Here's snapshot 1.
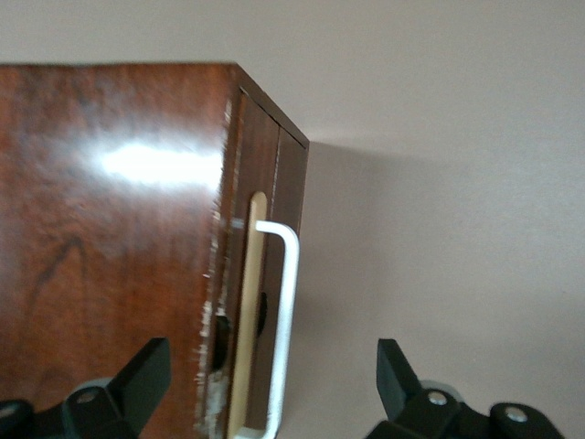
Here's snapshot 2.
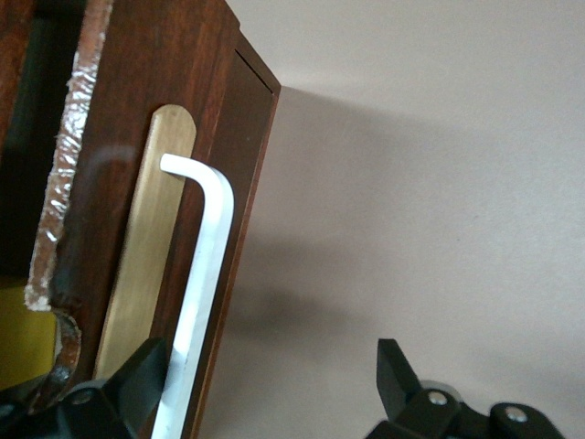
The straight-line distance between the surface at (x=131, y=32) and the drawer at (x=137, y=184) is 5.3 cm.
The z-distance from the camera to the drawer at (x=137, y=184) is 13.7 cm.
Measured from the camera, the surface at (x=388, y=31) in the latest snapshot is 27.3 cm away.
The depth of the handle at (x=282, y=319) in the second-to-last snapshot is 24.6 cm.
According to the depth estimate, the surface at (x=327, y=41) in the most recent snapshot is 28.6 cm from the camera.
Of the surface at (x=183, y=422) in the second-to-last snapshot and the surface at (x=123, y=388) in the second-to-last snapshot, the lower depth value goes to the surface at (x=123, y=388) in the second-to-last snapshot.
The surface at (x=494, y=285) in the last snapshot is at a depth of 24.5 cm.
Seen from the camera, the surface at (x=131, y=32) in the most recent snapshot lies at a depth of 12.1 cm.
